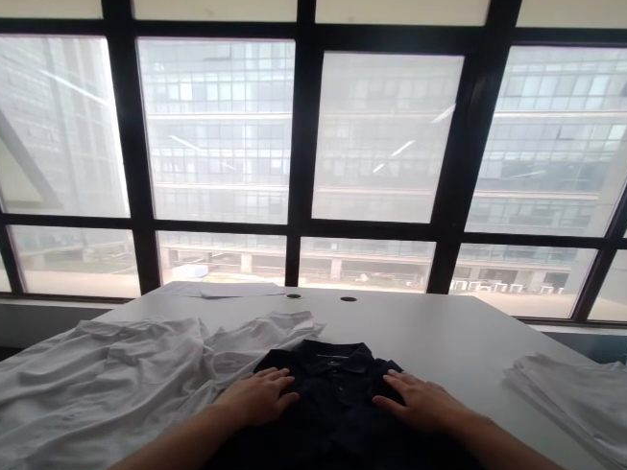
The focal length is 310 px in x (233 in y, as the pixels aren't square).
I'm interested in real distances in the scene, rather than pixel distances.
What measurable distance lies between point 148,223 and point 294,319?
1.278 metres

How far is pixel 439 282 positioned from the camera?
5.742 feet

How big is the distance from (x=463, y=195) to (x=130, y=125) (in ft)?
5.562

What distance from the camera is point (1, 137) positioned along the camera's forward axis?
1.873m

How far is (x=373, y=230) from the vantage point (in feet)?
5.346

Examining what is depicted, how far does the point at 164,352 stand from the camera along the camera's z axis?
0.564 metres

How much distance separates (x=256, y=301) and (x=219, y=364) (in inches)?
21.15

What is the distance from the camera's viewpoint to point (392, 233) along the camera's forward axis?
1.641 meters

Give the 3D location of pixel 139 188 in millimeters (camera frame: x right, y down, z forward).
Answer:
(-889, -309, 1620)

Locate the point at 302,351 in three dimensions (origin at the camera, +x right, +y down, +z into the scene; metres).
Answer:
(-0.022, 0.310, 0.573)

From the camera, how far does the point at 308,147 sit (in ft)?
5.234

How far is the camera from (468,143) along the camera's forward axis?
162.0 cm

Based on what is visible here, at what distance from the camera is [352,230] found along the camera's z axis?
160.9cm

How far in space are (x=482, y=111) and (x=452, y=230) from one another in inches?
29.10

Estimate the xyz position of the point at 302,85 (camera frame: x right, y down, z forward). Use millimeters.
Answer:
(-53, -892, 1595)

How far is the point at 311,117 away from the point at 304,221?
0.636 meters

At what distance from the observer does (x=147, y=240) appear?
1.724m
